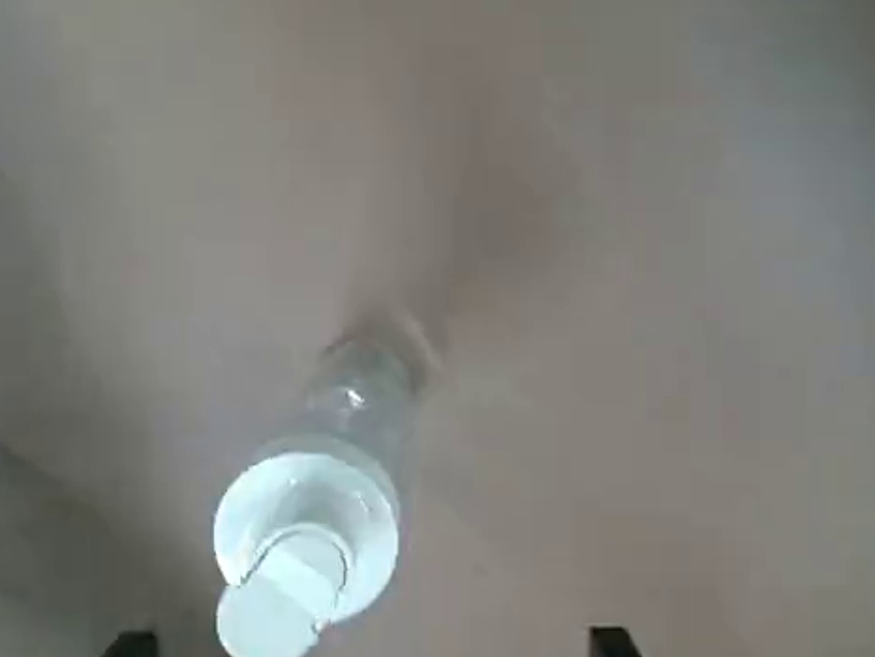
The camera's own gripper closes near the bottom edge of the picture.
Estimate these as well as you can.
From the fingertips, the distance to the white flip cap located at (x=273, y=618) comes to 6.1 cm.
